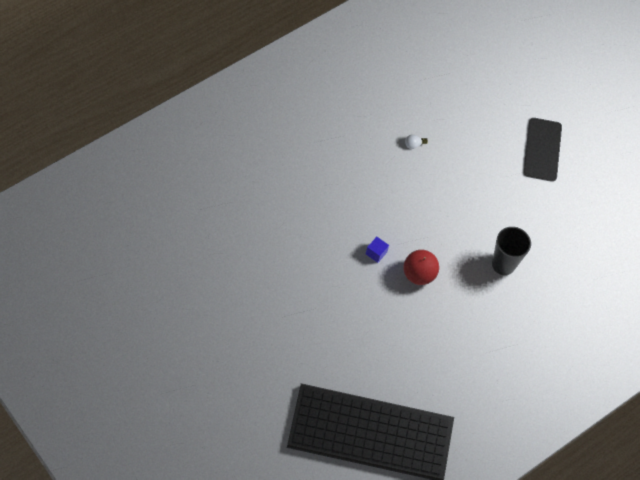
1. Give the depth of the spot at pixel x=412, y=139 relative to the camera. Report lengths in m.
about 3.18 m
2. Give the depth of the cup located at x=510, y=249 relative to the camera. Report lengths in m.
about 3.08 m
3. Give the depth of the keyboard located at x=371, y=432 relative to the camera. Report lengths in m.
about 2.88 m
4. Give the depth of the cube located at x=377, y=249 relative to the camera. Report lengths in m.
about 3.05 m
